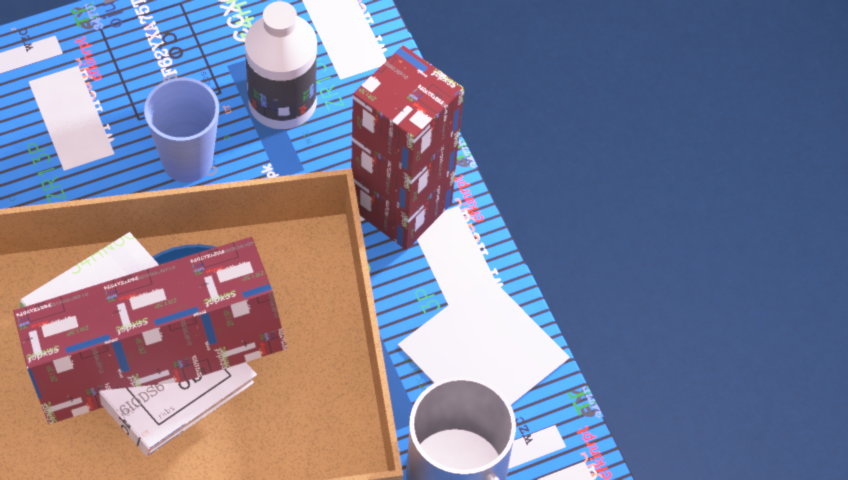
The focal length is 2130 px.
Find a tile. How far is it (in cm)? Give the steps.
Pixel: (485, 343)
Edge pixels: (444, 310), (523, 393)
Size in the image = sqrt((523 - 444)**2 + (393 - 310)**2) = 115 px
Actual size ~ 10.7 cm
Depth = focal length * actual size / size in the image = 2130 * 10.7 / 115 = 198.2 cm
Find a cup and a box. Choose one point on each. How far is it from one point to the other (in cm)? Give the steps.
Cup: pixel (183, 119), depth ~ 197.4 cm
Box: pixel (405, 145), depth ~ 180.5 cm
Difference in the image plane ~ 21.0 cm
Depth difference = 197.4 - 180.5 = 16.9 cm
Straight-line distance = sqrt(difference in the image plane**2 + depth difference**2) = sqrt(21.0**2 + 16.9**2) = 27.0 cm
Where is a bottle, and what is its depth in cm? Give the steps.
Pixel: (281, 68)
Edge pixels: (246, 65), (316, 65)
Size in the image = 316 - 246 = 70 px
Actual size ~ 6.4 cm
Depth = focal length * actual size / size in the image = 2130 * 6.4 / 70 = 194.7 cm
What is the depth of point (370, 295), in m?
1.848
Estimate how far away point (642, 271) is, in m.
3.016
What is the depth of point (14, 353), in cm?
188.6
